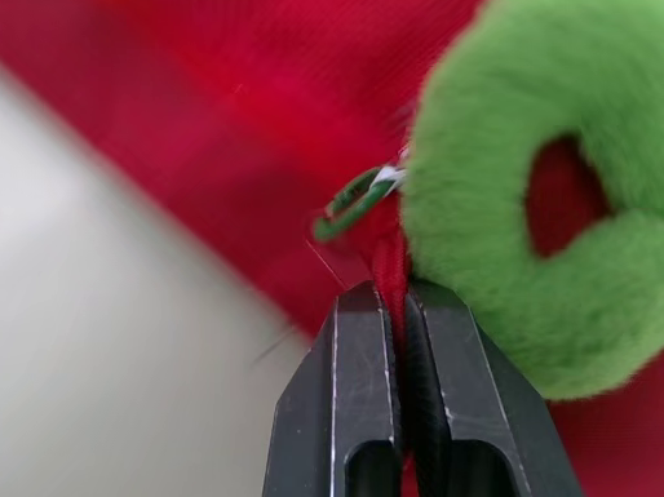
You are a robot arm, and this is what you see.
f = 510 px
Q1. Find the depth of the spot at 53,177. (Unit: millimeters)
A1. 129 millimeters

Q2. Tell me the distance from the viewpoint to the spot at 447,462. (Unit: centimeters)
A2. 5.8 centimeters

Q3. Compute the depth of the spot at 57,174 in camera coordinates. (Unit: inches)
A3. 5.1 inches

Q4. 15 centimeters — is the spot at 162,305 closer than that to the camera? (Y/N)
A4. Y

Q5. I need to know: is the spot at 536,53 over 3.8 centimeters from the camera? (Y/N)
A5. Y

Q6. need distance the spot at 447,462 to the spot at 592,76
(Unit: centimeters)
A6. 6.5 centimeters

